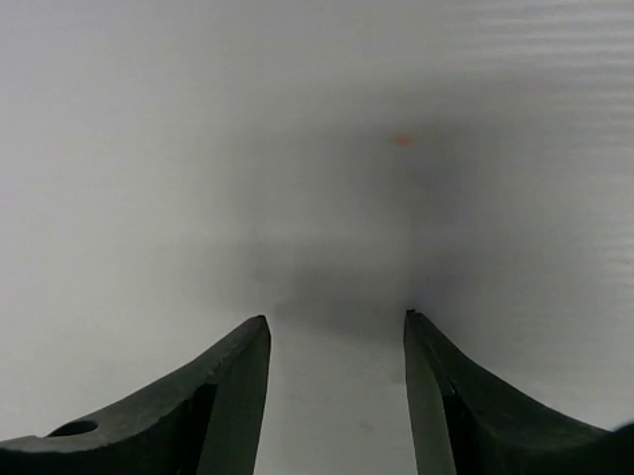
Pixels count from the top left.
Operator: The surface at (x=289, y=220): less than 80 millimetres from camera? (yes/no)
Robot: no
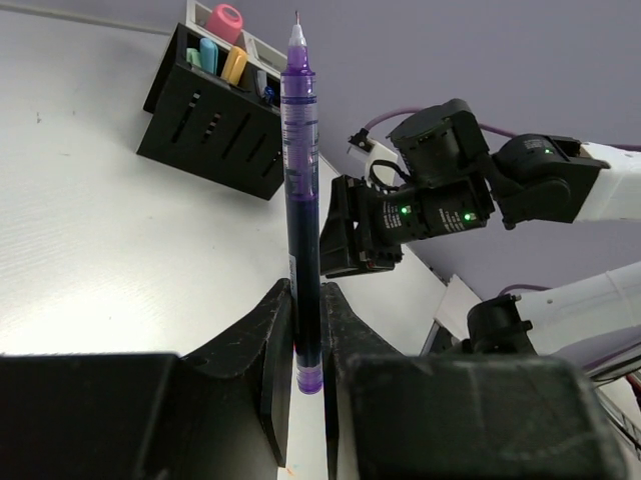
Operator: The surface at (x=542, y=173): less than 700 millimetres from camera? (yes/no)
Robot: yes
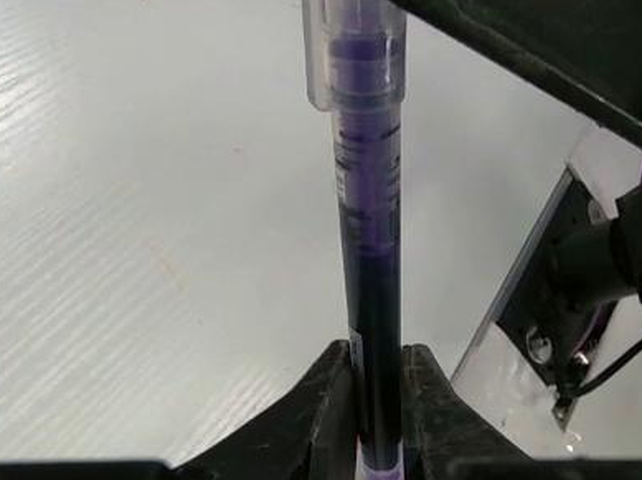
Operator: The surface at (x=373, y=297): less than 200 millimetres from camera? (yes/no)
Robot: yes
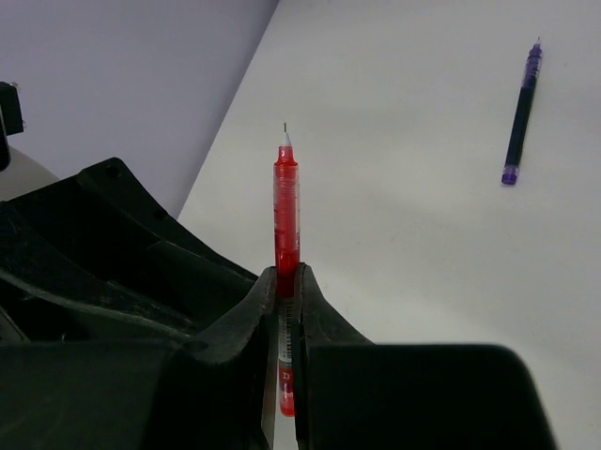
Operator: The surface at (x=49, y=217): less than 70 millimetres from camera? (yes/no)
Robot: no
